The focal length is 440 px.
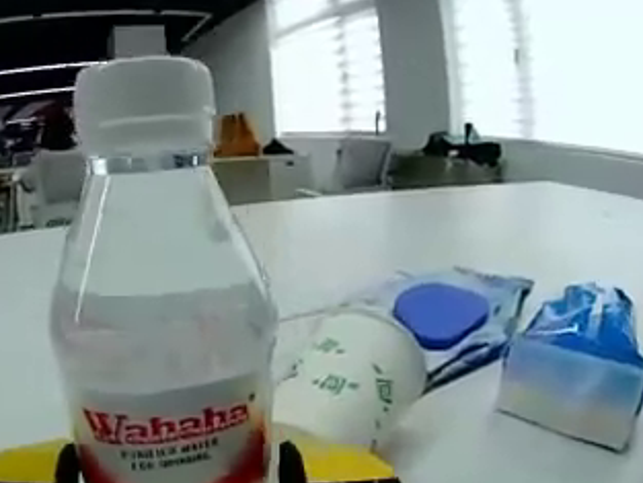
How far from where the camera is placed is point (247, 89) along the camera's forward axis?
4.908 metres

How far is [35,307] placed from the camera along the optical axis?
1.230 ft

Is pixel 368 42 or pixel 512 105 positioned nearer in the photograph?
pixel 512 105

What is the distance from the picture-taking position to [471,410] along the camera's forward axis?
25.7cm

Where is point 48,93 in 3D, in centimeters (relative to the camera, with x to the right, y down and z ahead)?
(-295.3, -171.4, 395.3)

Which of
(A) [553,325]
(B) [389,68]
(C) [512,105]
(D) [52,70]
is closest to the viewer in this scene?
(A) [553,325]

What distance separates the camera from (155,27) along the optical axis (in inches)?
177.39

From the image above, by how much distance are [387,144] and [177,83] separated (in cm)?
276.6

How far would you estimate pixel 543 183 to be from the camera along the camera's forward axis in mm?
1592

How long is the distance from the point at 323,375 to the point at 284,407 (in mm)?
24

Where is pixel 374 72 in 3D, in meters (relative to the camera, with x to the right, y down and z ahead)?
(0.497, -1.338, 3.349)

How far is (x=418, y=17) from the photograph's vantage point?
2.830 metres

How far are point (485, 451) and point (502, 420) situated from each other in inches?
1.33

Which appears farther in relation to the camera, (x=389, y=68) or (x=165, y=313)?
(x=389, y=68)

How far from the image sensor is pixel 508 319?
36.1 centimetres

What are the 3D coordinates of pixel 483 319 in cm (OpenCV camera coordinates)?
(14.9, 6.7, 36.6)

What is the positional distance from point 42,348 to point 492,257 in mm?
569

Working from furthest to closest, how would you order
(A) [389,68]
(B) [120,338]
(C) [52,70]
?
(C) [52,70] → (A) [389,68] → (B) [120,338]

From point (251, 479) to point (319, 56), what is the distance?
414.6 centimetres

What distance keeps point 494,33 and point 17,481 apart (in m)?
2.978

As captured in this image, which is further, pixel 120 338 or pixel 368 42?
pixel 368 42

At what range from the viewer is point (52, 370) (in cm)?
26.6

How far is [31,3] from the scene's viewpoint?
10.780ft
